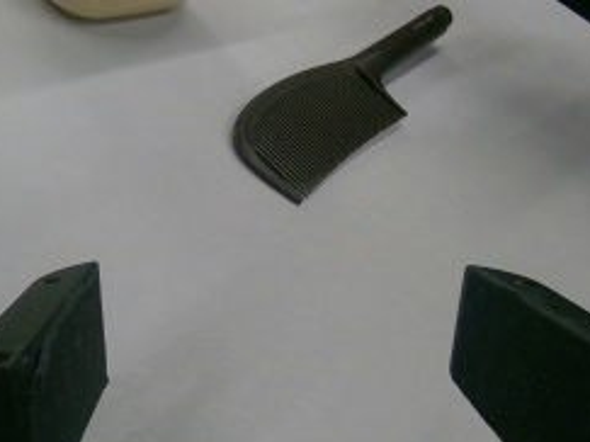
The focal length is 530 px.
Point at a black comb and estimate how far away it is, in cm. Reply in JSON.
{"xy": [314, 117], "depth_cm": 25.5}
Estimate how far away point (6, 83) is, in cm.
21.2
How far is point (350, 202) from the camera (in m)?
0.238
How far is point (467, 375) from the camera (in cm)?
10.2
